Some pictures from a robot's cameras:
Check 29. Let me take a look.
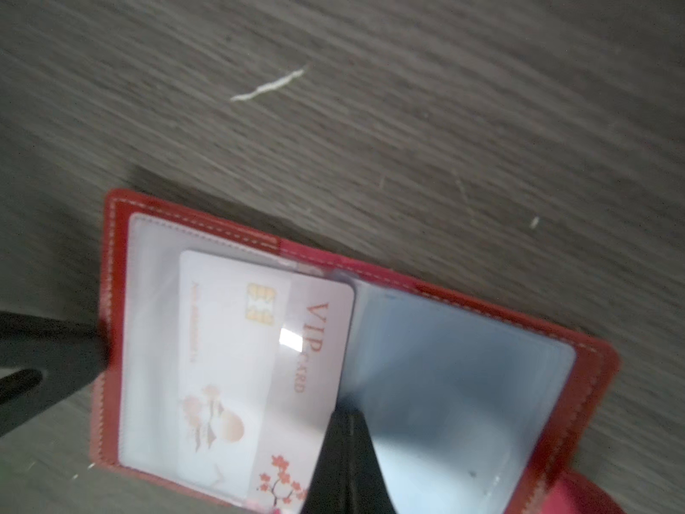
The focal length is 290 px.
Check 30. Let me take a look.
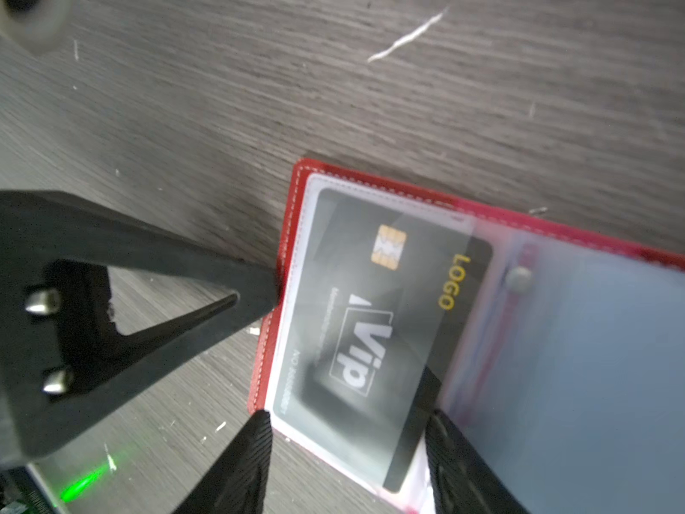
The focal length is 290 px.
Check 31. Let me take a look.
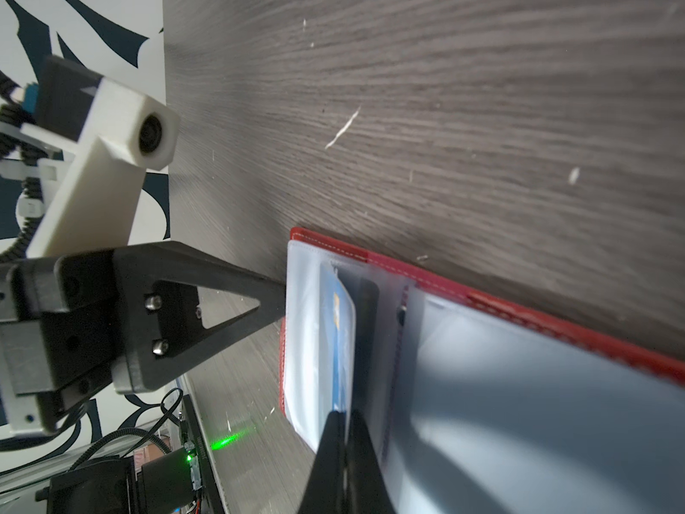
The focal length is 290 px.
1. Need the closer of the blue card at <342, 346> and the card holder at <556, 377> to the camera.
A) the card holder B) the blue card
A
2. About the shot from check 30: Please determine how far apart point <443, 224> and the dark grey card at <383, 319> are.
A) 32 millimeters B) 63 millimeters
A
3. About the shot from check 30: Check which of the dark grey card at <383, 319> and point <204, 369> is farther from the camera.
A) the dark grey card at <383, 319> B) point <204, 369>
B
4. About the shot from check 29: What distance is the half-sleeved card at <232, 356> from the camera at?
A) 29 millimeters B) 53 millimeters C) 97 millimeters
C
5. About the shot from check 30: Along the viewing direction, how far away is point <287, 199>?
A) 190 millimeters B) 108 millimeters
B
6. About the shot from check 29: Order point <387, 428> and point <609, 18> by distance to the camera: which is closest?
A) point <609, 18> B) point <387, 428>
A
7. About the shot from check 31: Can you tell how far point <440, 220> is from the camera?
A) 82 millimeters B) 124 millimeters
A
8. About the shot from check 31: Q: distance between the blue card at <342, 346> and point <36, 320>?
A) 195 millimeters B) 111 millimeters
B
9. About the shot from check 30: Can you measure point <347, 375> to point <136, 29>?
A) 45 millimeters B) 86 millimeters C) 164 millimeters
C
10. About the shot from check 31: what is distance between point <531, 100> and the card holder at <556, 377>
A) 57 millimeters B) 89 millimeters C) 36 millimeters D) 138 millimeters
A
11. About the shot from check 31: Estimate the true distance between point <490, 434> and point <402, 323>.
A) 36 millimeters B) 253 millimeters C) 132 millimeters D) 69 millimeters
A
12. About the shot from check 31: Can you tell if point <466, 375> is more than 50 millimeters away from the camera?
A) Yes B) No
A
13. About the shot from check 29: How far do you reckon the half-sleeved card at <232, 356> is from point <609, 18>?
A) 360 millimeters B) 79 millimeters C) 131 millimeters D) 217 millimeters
C
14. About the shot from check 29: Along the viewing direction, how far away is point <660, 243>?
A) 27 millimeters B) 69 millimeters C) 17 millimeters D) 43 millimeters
B
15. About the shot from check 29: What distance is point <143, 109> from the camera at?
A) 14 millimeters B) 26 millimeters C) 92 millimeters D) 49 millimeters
C
